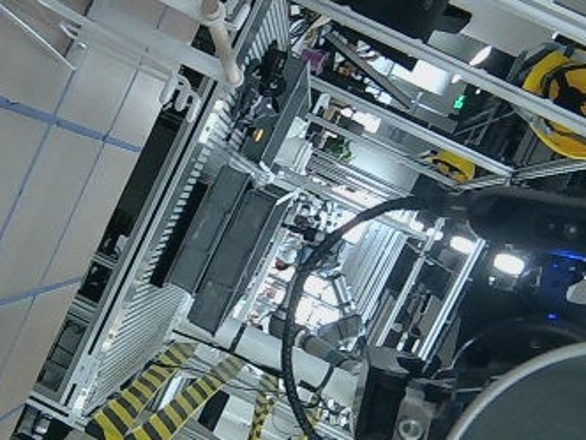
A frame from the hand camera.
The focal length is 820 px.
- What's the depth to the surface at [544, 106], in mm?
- approx. 1885 millimetres
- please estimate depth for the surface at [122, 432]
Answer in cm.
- approx. 203.9 centimetres
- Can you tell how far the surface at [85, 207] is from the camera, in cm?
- approx. 119.5 centimetres
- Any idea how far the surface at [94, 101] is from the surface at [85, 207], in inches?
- approx. 8.9 inches
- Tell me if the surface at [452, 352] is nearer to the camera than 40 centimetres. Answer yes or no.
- yes
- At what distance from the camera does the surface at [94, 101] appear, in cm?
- approx. 101.8 centimetres
